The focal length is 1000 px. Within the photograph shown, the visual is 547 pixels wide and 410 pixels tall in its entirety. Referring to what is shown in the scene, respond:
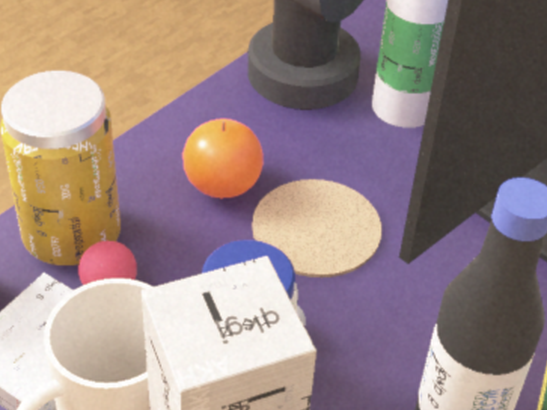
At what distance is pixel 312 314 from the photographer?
75.9 cm

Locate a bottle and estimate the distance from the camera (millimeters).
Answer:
[418, 6], 819 millimeters

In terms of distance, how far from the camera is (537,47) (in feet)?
1.947

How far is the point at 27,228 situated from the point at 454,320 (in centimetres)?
34.3

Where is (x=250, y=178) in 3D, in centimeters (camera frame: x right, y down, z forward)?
(-1.8, -2.1, 81.4)

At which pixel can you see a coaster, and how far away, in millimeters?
(318, 226), 816 millimeters

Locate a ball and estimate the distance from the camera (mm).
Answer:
(107, 263), 733 mm

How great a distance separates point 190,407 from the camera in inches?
19.24

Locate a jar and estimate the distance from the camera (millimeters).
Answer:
[61, 165], 699 millimeters

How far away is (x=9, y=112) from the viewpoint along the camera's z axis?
696 mm

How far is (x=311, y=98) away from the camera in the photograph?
90.9 cm

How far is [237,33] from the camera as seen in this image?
2.257 m

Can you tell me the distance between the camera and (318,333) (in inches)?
29.40

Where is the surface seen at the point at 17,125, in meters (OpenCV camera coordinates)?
(-0.176, -0.054, 0.686)

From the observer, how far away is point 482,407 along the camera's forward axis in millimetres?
613
